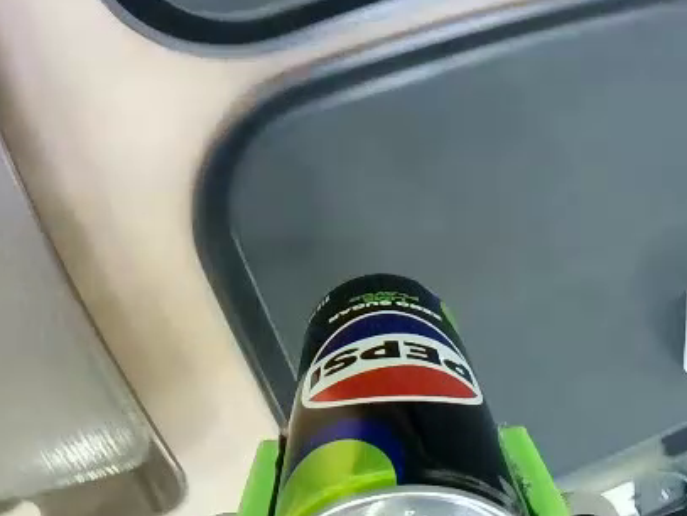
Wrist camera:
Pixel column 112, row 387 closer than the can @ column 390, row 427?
no

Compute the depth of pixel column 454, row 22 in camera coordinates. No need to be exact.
roughly 22 cm

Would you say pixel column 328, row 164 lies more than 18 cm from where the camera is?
yes

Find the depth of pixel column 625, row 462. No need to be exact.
roughly 33 cm

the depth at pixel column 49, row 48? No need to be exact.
roughly 21 cm

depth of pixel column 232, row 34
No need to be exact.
roughly 22 cm

